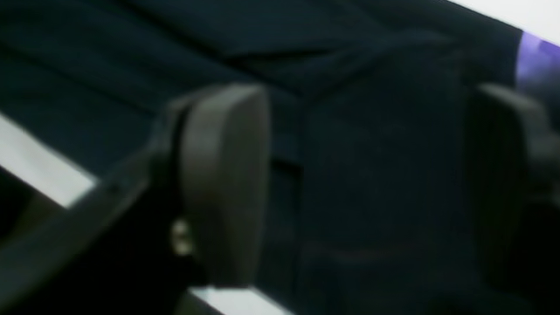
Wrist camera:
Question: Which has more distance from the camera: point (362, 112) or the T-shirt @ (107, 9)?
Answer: the T-shirt @ (107, 9)

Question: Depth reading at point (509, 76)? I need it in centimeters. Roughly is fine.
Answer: I'd say 24 cm.

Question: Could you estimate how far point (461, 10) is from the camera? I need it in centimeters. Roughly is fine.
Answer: Looks like 26 cm.

